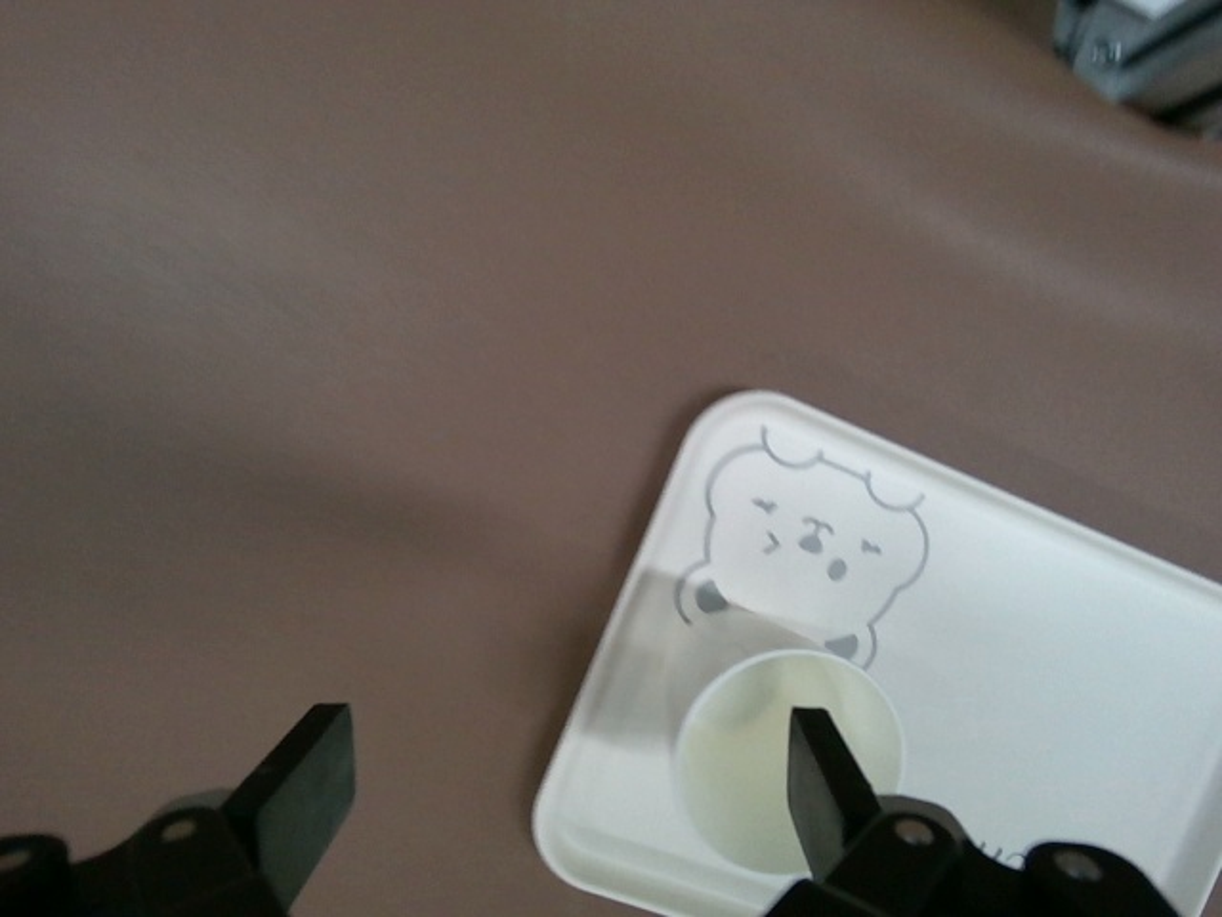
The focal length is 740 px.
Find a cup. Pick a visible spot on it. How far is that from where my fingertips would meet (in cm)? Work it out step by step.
Where the fingertips would meet: at (570, 746), depth ≈ 16.4 cm
Cup: at (739, 669), depth ≈ 22.6 cm
Ahead = object depth - fingertip depth = 22.6 - 16.4 = 6.2 cm
Right of the fingertips ≈ 4.8 cm
Down from the fingertips ≈ 0.0 cm
Straight-line distance = √(ahead² + right² + down²) = √(6.2² + 4.8² + 0.0²) = 7.8 cm
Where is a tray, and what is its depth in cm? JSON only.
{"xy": [1041, 654], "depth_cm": 32.9}
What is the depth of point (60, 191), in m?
0.28
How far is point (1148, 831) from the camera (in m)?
0.34
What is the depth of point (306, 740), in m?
0.13
